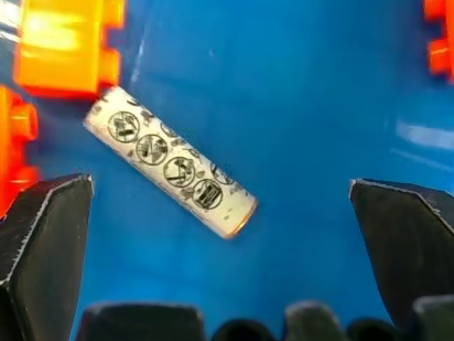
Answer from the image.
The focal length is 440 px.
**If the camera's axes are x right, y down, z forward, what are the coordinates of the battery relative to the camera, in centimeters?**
-1.9, -1.6, 11.1

